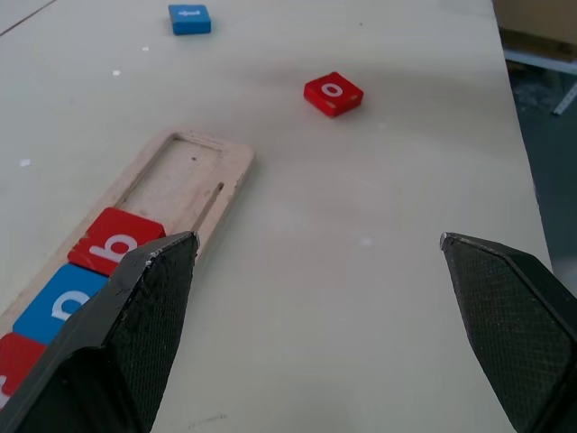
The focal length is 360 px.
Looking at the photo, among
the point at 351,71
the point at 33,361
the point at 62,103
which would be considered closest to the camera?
the point at 33,361

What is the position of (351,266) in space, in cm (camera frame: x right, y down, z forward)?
(2.9, 2.3, 16.7)

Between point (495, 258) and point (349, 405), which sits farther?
point (349, 405)

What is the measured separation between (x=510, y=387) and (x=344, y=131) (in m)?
0.179

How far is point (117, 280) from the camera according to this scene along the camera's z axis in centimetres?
6.8

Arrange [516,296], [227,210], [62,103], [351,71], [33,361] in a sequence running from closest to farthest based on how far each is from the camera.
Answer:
[516,296], [33,361], [227,210], [62,103], [351,71]

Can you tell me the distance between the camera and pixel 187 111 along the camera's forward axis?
22.3 centimetres

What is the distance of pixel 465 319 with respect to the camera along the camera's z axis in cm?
9.0

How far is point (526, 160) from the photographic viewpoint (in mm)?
227

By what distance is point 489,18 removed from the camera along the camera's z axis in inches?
13.99

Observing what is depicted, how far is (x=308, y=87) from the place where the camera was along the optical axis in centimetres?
23.7

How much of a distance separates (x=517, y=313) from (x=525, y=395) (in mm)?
16

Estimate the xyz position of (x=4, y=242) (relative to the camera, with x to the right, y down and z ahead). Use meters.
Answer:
(-0.128, 0.011, 0.157)

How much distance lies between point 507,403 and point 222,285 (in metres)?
0.111

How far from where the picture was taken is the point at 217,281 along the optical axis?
0.513 ft

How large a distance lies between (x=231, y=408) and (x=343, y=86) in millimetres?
204

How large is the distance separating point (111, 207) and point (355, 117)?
15.8 cm

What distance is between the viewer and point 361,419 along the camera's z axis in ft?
0.417

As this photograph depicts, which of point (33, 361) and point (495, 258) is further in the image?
point (33, 361)

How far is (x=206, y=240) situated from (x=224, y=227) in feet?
0.042

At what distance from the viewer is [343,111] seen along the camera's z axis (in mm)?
236

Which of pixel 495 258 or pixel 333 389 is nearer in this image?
pixel 495 258

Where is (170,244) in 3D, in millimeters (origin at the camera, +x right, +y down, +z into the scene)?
(-28, 6, 83)
